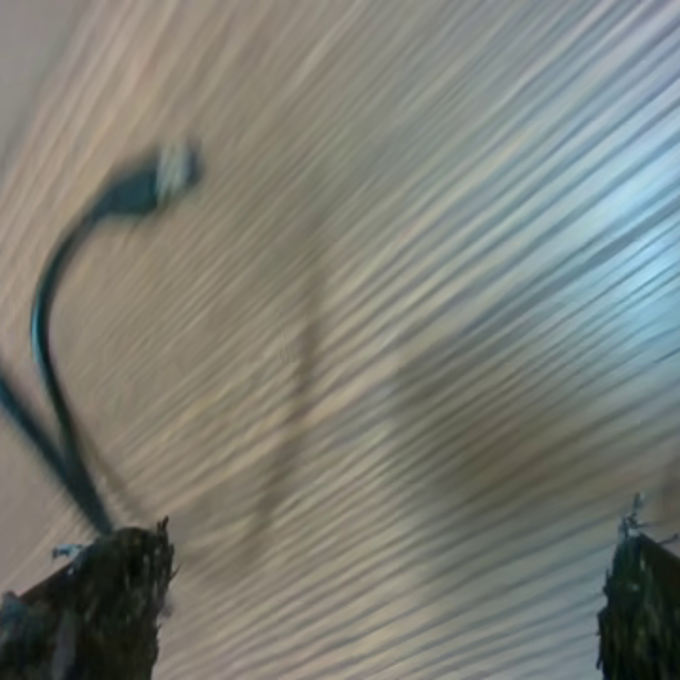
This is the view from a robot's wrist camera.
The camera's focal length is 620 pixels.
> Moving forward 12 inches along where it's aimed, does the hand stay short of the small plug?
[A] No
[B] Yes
[A]
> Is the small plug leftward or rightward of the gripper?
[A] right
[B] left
[B]
